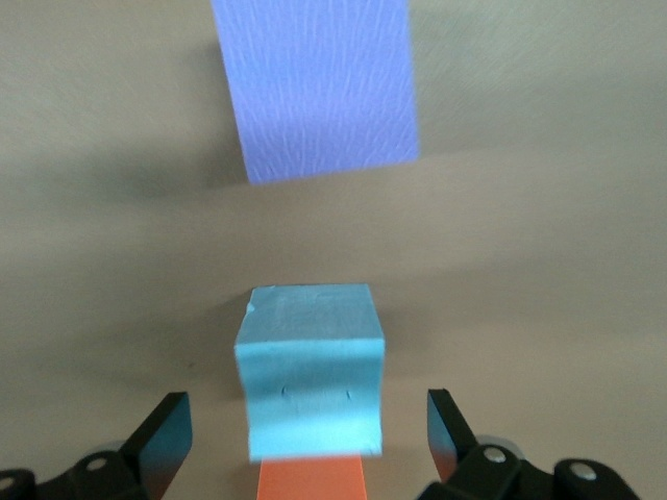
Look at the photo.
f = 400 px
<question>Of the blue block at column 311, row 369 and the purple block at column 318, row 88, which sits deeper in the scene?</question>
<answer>the blue block</answer>
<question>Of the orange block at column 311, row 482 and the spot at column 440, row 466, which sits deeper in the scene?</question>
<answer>the orange block at column 311, row 482</answer>
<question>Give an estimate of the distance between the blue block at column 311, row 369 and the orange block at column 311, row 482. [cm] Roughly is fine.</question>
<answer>~12 centimeters</answer>
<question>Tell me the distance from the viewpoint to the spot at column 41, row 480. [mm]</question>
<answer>~243 millimeters</answer>
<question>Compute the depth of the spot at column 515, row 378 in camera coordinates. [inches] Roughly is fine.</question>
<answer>~9 inches</answer>
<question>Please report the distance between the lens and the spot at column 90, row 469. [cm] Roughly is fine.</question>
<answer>~10 centimeters</answer>
